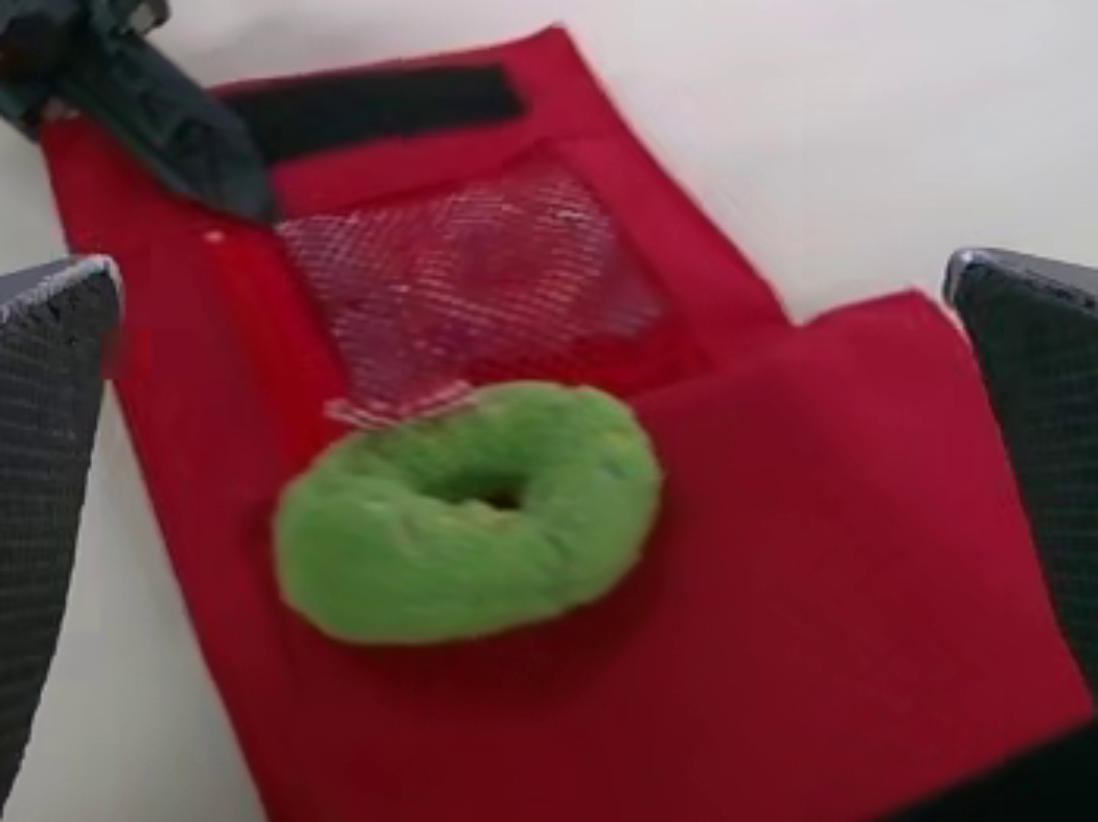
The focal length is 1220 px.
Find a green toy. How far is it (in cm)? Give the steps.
Position in the image: (497, 512)
Edges: (279, 588), (655, 454)
Size in pixels = √((655 − 279)² + (588 − 454)²) = 399 px
Real size ≈ 8.3 cm
Distance from the camera = focal length × real size / size in pixels = 1220 × 8.3 / 399 = 25.4 cm
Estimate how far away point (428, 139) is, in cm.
39.0
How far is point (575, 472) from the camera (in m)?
0.25
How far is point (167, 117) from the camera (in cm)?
36.6
